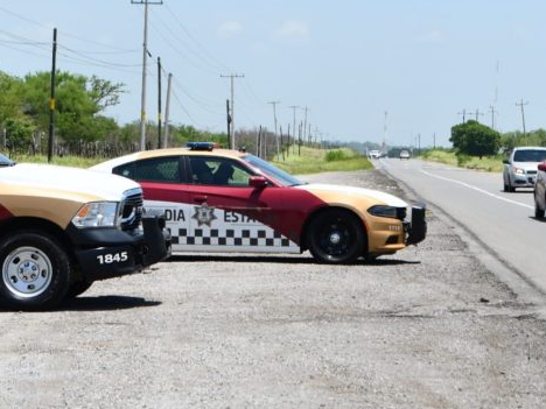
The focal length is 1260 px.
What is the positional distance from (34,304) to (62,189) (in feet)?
3.47

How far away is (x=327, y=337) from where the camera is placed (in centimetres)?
977

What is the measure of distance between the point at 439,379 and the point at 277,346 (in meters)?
1.64

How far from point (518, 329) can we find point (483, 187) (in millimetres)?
39220

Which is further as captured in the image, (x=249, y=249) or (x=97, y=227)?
(x=249, y=249)

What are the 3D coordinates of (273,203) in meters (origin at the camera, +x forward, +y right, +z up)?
(15.79, 0.01, 0.01)

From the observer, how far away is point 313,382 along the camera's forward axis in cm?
787

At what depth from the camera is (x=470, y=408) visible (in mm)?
7140

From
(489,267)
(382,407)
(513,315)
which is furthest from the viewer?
(489,267)

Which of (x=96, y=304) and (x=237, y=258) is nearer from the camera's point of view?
(x=96, y=304)

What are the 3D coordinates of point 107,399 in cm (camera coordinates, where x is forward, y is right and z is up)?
(737, -96, -113)

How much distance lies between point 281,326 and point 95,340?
5.22 ft

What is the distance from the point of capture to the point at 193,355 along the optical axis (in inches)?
350

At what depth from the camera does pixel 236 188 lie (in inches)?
630

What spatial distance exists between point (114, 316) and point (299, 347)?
2402mm

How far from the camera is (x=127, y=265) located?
11.6 metres

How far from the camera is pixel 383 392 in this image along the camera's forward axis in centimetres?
758

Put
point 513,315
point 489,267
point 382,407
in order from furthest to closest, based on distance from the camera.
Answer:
point 489,267 > point 513,315 > point 382,407

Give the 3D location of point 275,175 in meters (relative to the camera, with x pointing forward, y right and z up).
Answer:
(16.15, 0.04, 0.37)

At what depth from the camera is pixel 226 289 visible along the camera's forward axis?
42.8 ft

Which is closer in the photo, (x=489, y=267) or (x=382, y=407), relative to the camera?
(x=382, y=407)

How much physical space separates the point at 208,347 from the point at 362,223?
6717 millimetres

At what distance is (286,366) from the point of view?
846cm
